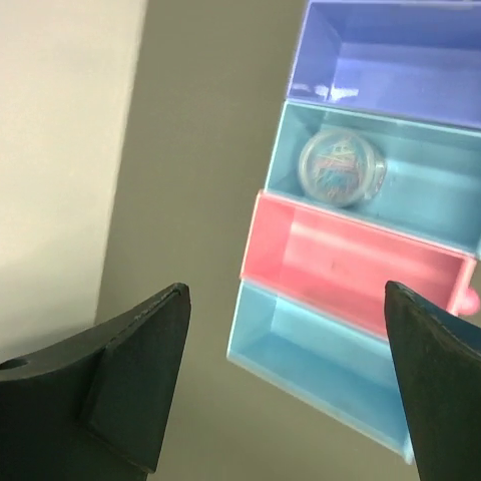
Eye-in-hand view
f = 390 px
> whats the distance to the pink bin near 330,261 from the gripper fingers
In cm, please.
22.1 centimeters
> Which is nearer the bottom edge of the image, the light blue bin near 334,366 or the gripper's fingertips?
The light blue bin near 334,366
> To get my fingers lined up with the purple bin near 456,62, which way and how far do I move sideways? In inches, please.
Right: 5.2 inches
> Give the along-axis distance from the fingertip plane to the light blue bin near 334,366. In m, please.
0.064 meters
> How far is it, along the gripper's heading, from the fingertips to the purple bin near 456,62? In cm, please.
22.1 centimeters
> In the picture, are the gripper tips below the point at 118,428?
No
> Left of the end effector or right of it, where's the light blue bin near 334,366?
Right
